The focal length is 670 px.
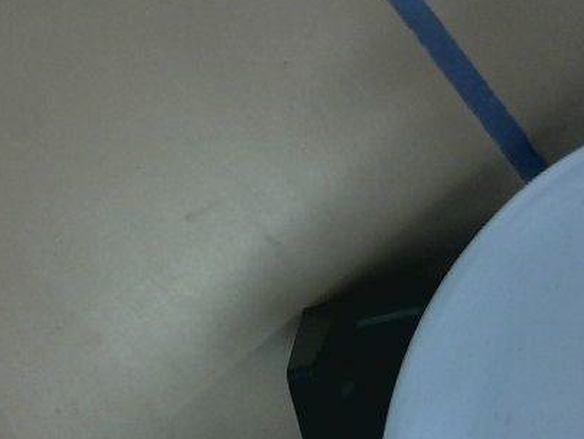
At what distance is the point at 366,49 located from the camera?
23.5 centimetres

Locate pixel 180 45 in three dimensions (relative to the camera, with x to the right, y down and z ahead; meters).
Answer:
(-0.039, -0.062, 0.240)

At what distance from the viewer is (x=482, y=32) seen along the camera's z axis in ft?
0.760

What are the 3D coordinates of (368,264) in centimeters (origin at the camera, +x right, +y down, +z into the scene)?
(2.8, 1.7, 24.2)

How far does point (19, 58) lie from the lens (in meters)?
0.245

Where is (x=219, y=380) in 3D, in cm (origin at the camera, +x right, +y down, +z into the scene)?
(-2.7, 6.1, 25.1)

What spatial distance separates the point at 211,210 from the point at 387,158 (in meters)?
0.066

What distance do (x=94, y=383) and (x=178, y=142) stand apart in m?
0.098

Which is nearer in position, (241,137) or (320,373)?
(320,373)

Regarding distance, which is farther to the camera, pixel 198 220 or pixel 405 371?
pixel 198 220

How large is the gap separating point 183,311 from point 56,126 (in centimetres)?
8.2

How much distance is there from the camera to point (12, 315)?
0.254 m

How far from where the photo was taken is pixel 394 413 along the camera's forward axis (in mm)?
171

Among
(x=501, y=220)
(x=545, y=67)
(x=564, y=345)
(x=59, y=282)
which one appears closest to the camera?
(x=501, y=220)

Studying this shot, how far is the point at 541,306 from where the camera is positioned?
0.195 metres

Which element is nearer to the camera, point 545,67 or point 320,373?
point 320,373

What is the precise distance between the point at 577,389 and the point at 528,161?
0.258ft

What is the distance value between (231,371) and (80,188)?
0.089 metres

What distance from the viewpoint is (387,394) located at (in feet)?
0.645

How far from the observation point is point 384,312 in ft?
0.714

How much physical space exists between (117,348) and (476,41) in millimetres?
171

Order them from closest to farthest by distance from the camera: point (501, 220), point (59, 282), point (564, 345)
point (501, 220) < point (564, 345) < point (59, 282)

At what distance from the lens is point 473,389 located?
0.192 metres
